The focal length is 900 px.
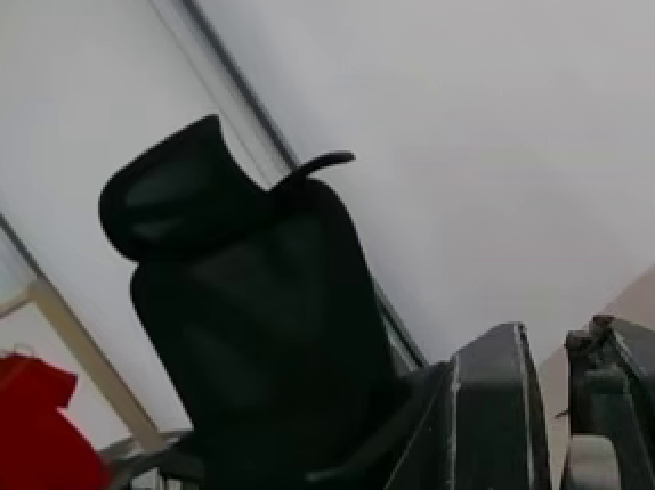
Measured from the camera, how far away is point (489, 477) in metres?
0.068

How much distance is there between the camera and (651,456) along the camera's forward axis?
69 mm

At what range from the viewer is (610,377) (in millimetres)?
79

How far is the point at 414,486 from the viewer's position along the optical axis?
0.234ft

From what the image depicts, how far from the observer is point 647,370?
0.254 feet

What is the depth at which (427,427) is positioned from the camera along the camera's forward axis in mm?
77
